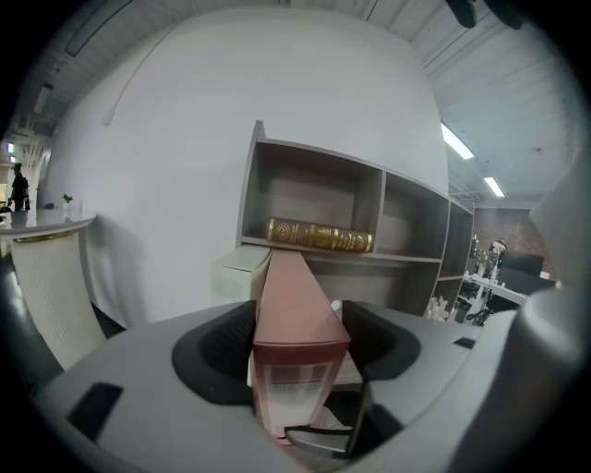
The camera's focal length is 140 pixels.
<question>Compared with the point at (283, 260), is the point at (192, 332) closer to the camera?</question>
<answer>yes</answer>
<question>For this image, is the point at (292, 228) less than 0.2 m away from the camera?</question>
<answer>no</answer>
<question>What's the camera's distance to the point at (416, 236) (meters)?</question>
<answer>0.459 m</answer>
<question>Camera distance of the point at (282, 357) (meters)?</question>
<answer>0.061 m</answer>
<question>Let me check the distance from the point at (322, 323) to the point at (192, 332). In meters, please.</question>
<answer>0.071 m</answer>
